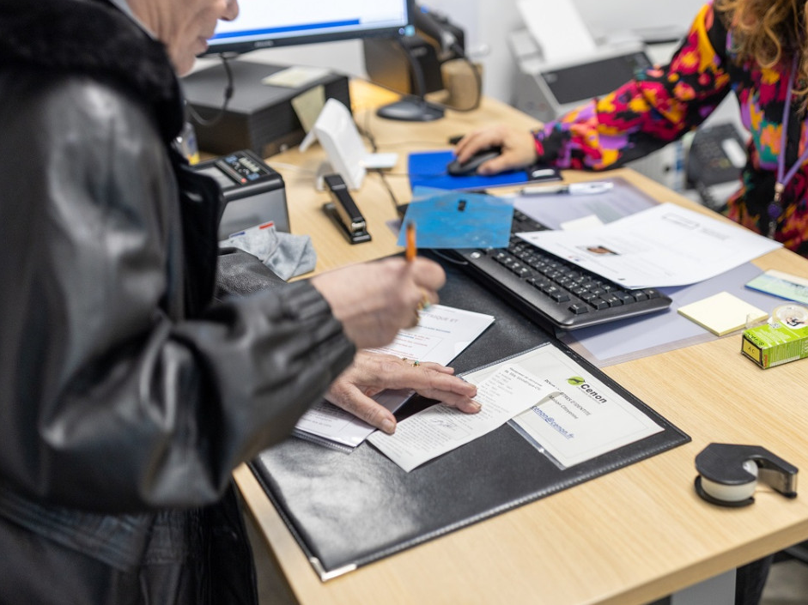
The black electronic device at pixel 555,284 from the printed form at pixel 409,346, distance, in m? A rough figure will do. ~0.18 metres
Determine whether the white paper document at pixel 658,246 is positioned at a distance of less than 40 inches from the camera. No.
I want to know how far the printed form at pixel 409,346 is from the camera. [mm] Somewhere near 1349 millimetres.
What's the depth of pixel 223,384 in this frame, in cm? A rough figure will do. Roughly 98 centimetres.
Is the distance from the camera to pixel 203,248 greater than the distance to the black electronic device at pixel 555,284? No.
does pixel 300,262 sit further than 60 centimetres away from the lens Yes.
